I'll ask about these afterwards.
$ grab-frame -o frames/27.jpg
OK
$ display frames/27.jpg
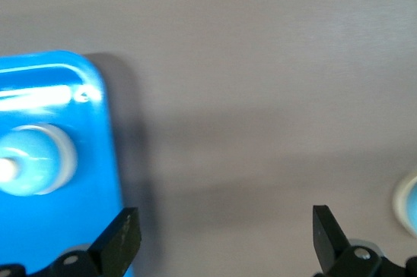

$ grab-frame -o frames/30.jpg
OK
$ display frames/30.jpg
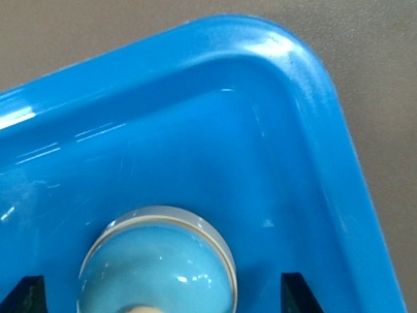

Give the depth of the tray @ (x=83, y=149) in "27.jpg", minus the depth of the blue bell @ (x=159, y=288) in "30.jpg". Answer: 13.8 centimeters
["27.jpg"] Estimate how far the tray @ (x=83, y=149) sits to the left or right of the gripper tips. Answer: Left 13.8 centimeters
